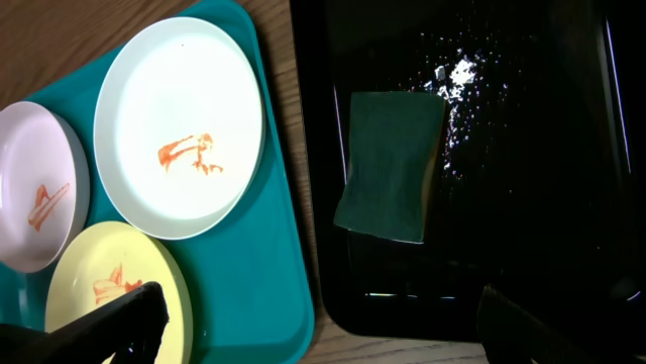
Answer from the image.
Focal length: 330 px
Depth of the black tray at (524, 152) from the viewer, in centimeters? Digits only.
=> 19.7
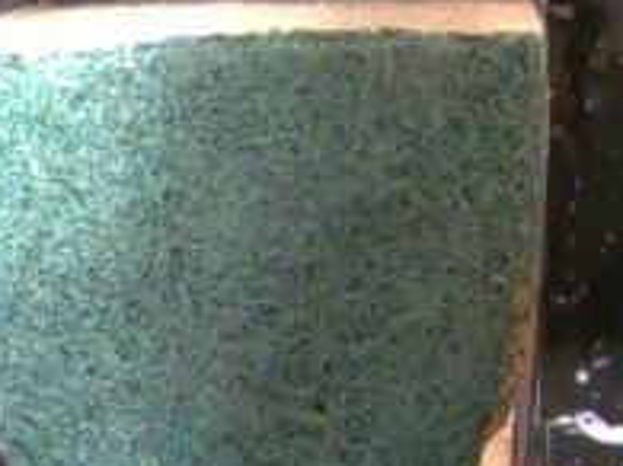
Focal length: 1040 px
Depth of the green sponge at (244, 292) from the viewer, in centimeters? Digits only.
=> 8.4
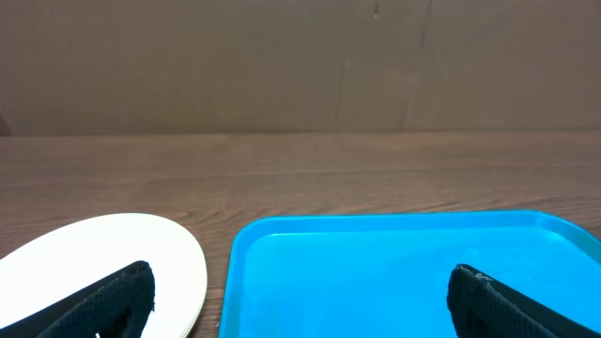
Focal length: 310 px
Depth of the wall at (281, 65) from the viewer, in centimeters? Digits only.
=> 55.2
